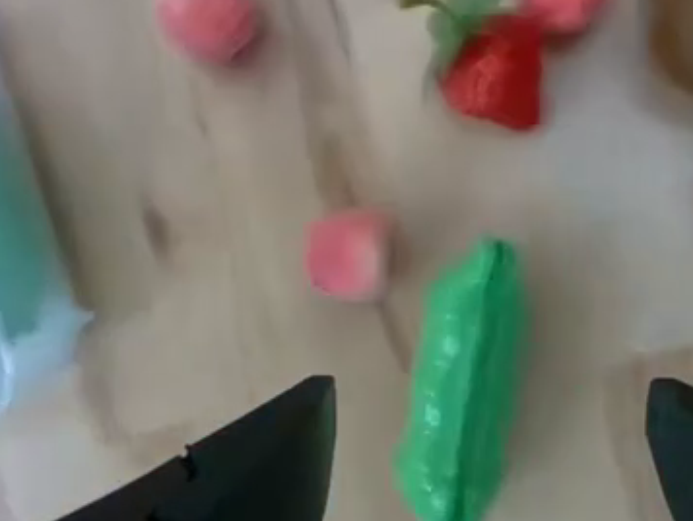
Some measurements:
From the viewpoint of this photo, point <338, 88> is 23 cm away.
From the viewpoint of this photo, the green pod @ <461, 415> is 18 cm away.
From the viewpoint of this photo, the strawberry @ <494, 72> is 18 cm away.
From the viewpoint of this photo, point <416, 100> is 22 cm away.
